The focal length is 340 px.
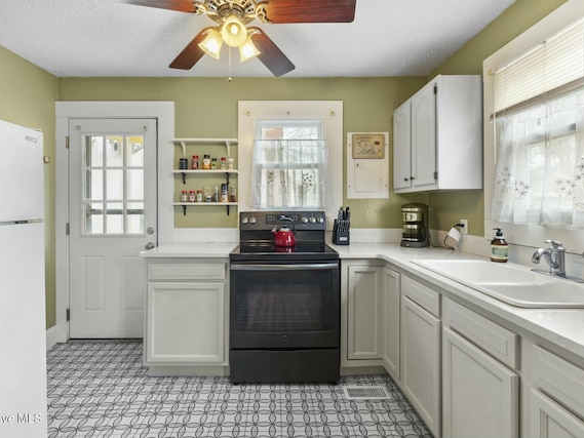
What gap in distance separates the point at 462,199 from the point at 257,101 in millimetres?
1838

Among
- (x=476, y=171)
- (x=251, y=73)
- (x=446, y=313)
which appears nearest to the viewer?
(x=446, y=313)

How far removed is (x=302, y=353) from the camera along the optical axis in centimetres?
232

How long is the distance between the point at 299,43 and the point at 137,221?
197 cm

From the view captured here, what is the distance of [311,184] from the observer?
2.99 metres

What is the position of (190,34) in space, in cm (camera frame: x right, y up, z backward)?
(-68, 124, -228)

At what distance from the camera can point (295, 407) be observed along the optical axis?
2.10m

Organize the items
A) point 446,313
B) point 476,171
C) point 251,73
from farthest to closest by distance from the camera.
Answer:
1. point 251,73
2. point 476,171
3. point 446,313

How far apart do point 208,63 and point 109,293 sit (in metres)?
2.14

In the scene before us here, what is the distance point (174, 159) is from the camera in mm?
2991

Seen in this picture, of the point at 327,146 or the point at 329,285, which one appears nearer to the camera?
the point at 329,285

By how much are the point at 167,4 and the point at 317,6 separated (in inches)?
27.9

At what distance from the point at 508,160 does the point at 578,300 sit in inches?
33.5

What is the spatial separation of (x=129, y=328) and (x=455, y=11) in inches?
133

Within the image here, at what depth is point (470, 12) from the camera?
2.09 metres

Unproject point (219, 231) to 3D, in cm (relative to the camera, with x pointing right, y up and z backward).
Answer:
(-65, -11, -303)

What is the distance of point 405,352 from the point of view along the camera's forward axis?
2.07m

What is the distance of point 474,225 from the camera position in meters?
2.36

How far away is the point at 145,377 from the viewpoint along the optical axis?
2.41 m

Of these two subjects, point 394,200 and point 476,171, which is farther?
point 394,200

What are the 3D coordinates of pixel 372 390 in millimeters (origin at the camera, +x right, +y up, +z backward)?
(531, -1145, -2321)

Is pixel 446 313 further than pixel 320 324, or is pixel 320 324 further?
pixel 320 324

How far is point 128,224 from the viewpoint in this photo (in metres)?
2.98
